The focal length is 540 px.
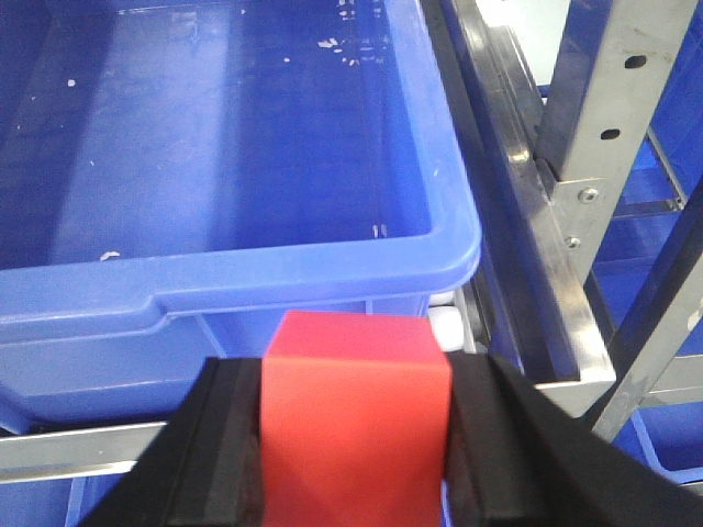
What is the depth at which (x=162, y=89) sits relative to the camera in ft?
1.661

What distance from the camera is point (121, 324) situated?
189 millimetres

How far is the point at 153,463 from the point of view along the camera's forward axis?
76 millimetres

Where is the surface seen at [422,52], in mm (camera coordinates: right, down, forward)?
(32, -90, 255)

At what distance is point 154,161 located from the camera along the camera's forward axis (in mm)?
453

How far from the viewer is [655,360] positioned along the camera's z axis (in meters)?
0.544

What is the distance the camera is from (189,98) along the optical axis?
0.498m

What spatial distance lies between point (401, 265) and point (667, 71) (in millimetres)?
238

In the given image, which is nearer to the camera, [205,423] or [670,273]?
[205,423]

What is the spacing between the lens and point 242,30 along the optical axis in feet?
1.829

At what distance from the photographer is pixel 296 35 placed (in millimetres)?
549

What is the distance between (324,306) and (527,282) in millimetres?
221

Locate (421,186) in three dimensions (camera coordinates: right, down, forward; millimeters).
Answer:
(27, -24, 220)

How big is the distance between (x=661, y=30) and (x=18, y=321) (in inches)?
13.29

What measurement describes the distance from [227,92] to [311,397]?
17.89 inches

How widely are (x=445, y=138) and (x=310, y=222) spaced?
204 millimetres

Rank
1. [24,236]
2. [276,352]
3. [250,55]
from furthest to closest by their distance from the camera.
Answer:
[250,55]
[24,236]
[276,352]

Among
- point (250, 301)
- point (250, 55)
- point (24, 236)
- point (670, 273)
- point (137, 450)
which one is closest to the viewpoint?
point (250, 301)

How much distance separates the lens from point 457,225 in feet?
0.657

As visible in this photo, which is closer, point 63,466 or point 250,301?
point 250,301

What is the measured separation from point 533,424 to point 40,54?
1.982ft

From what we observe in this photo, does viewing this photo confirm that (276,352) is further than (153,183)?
No

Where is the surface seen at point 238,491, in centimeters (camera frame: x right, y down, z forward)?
(-1.5, 3.3, 7.3)
